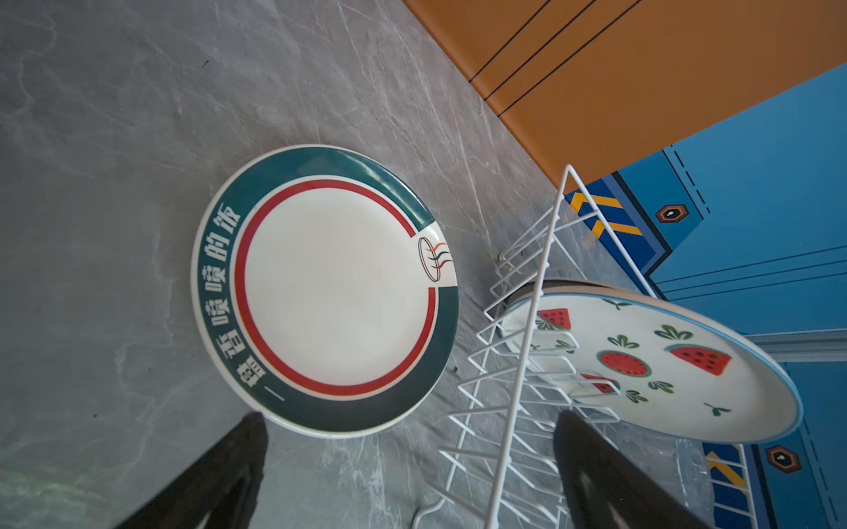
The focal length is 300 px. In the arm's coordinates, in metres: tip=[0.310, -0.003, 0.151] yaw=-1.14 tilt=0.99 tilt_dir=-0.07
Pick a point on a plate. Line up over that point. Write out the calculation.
Plate: at (324, 292)
Going straight down, the gripper lands at: (302, 407)
Offset right in the picture ≈ 0.014 m
Offset up in the picture ≈ 0.072 m
Picture right, in the arm's axes = (cos(yaw), sin(yaw)) = (cos(-1.14), sin(-1.14)) = (0.418, -0.909)
Picture up, in the arm's axes = (-sin(yaw), cos(yaw)) = (0.909, 0.418)
Move = offset right × picture right + offset up × picture up = 0.014 × (0.418, -0.909) + 0.072 × (0.909, 0.418) = (0.071, 0.017) m
Target = tip + move = (0.310, -0.003) + (0.071, 0.017) = (0.381, 0.014) m
Length of the move = √(0.071² + 0.017²) = 0.073 m
Lined up to begin with (within 0.02 m)? 0.073 ≥ 0.02, so no
